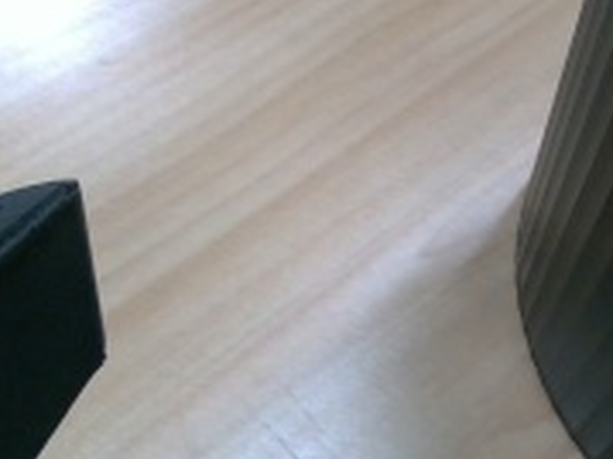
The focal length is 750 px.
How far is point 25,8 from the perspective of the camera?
293 mm

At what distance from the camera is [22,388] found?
0.078 meters

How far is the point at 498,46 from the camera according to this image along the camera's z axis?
282 millimetres

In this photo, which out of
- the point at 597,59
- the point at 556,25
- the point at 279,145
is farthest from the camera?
the point at 556,25

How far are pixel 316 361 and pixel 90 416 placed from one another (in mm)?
62

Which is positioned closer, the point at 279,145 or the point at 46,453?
the point at 46,453

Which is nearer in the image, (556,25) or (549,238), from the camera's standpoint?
(549,238)

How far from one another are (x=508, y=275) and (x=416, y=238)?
0.032 metres

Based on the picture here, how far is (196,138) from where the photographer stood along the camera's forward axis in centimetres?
25.9

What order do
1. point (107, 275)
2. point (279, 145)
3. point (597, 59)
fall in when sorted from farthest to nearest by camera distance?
point (279, 145), point (107, 275), point (597, 59)

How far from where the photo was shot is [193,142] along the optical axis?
0.258m

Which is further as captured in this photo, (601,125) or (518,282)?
(518,282)

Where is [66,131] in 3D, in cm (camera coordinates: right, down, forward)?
(-7.8, -3.2, 26.1)

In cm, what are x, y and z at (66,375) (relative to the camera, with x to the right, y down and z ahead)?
(-2.5, 1.6, 8.5)

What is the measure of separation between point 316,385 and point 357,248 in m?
0.046

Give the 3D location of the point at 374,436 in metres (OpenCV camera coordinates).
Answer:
(0.019, 0.057, 0.203)

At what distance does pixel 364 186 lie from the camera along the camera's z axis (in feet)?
0.811

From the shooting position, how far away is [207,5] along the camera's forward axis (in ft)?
0.964

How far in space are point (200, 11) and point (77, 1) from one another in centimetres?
4.6

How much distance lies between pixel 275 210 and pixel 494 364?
0.277 ft

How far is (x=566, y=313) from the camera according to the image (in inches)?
7.14

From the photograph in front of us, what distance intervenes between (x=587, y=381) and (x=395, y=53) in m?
0.150

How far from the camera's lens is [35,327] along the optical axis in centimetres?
8.0
